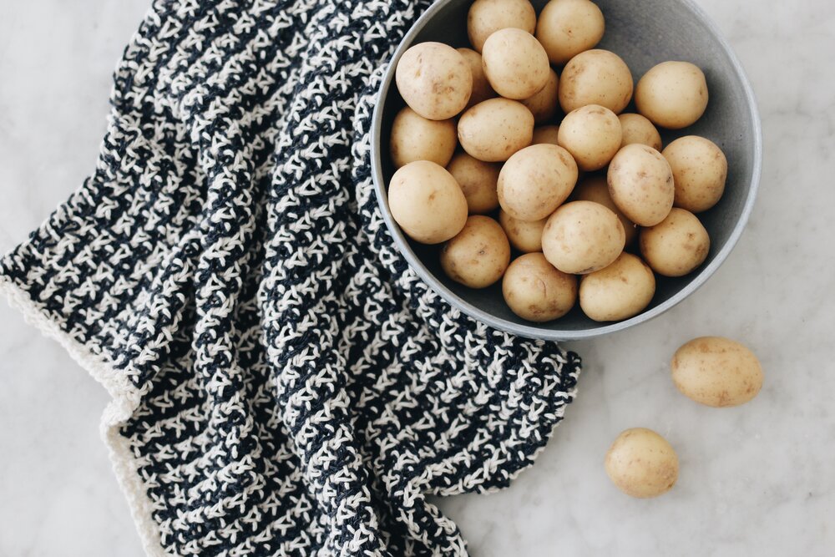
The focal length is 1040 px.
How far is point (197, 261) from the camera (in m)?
0.608
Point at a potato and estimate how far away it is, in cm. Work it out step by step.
Position in the image: (716, 372)
Edge pixels: (672, 362), (761, 381)
Size in pixels = √((761 - 672)² + (381 - 362)²) = 91 px
Real size ≈ 5.1 cm
Distance = focal length · real size / size in pixels = 1040 · 5.1 / 91 = 58.3 cm
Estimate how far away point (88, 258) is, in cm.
61.3
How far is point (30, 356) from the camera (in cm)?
62.9
